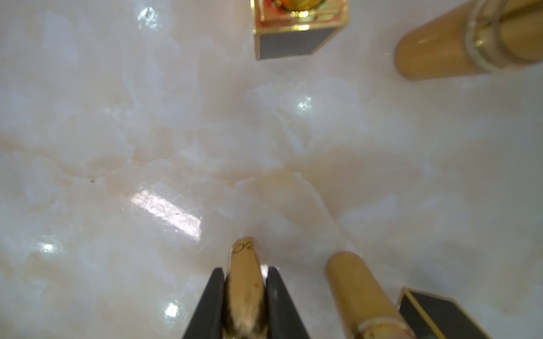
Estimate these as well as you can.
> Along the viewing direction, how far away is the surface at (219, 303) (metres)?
0.078 metres
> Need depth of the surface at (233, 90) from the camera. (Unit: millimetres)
92 millimetres
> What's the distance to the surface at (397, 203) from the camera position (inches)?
4.2 inches
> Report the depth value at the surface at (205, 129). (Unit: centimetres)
9.5 centimetres
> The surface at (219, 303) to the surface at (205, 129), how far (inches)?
2.3 inches
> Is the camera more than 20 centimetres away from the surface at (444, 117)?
no
